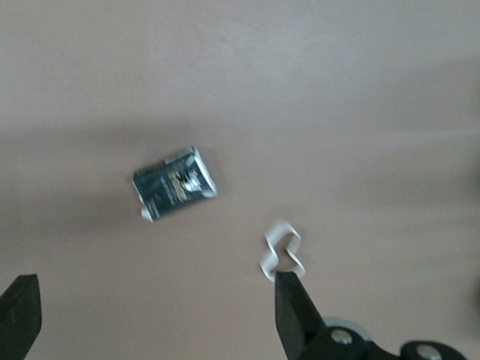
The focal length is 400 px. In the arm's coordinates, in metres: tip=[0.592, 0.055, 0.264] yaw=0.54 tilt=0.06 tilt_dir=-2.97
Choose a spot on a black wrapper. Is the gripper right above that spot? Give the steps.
Black wrapper: at (174, 185)
Spot straight below the gripper: (185, 170)
Error right in the picture ≈ -0.012 m
Error up in the picture ≈ -0.016 m
Picture right, in the arm's axes = (cos(yaw), sin(yaw)) = (cos(0.54), sin(0.54)) = (0.858, 0.514)
Picture up, in the arm's axes = (-sin(yaw), cos(yaw)) = (-0.514, 0.858)
Move = error right × picture right + error up × picture up = -0.012 × (0.858, 0.514) + (-0.016) × (-0.514, 0.858) = (-0.002, -0.020) m
Goal = tip + move = (0.592, 0.055) + (-0.002, -0.020) = (0.590, 0.035) m
Distance to move = √((-0.002)² + (-0.020)²) = 0.02010 m
Lined up (within 0.02 m)? 0.02010 ≥ 0.02, so no
